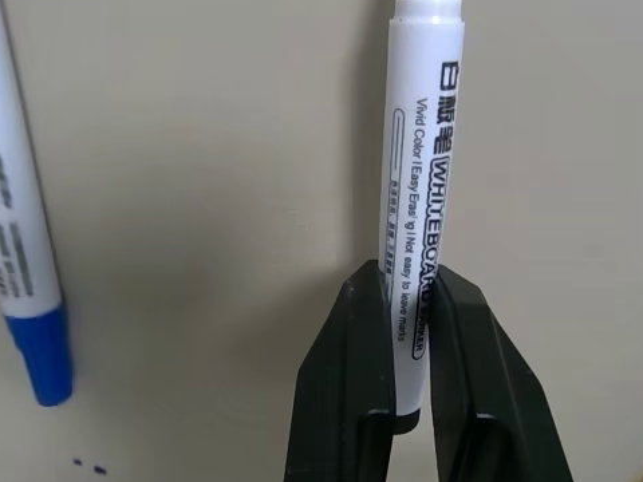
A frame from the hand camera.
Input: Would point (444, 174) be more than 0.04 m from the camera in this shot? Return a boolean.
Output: true
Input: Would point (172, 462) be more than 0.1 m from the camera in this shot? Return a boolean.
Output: true
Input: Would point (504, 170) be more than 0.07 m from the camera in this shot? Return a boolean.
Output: true
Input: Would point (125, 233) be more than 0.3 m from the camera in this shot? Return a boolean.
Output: false
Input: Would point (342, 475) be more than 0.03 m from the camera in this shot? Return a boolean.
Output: true
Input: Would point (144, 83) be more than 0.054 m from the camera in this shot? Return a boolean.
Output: true
